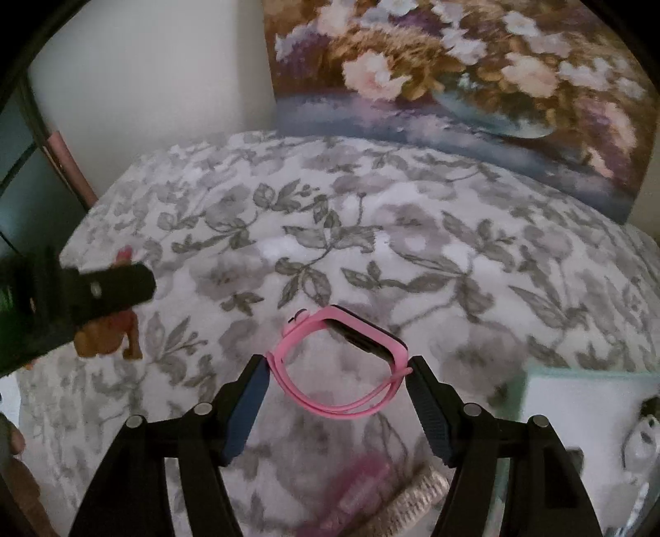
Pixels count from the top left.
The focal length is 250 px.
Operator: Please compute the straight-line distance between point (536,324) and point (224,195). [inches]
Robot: approx 14.0 in
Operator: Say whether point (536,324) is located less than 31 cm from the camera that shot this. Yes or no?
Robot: Yes
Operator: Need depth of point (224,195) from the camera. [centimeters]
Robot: Approximately 28.0 cm.
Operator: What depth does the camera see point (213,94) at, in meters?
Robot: Roughly 0.355 m.
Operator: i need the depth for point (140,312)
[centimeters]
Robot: Somewhere near 20.7 cm.
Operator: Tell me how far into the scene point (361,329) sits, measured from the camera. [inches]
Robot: Estimated at 4.5 in.
